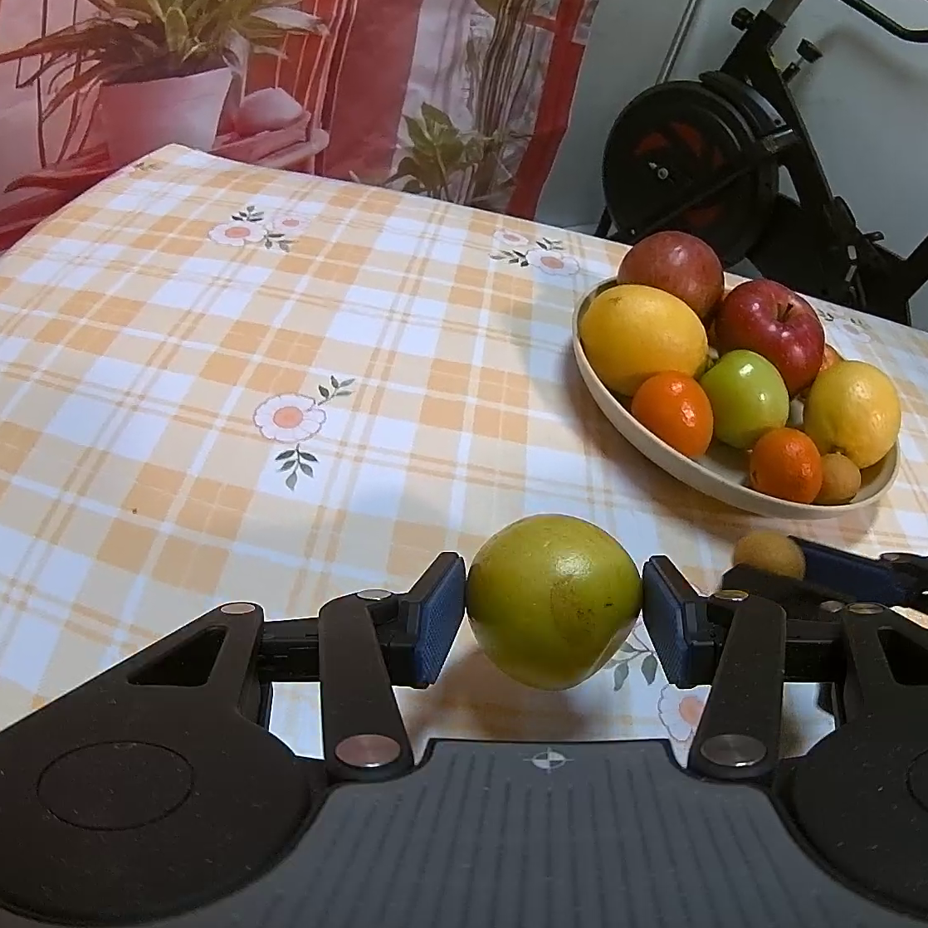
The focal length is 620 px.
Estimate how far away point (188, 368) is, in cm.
24.9
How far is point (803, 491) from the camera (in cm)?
25.6
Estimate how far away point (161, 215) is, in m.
0.343
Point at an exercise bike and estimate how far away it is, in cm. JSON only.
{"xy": [694, 153], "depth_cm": 128.6}
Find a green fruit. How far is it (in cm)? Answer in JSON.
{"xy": [551, 587], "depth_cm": 13.5}
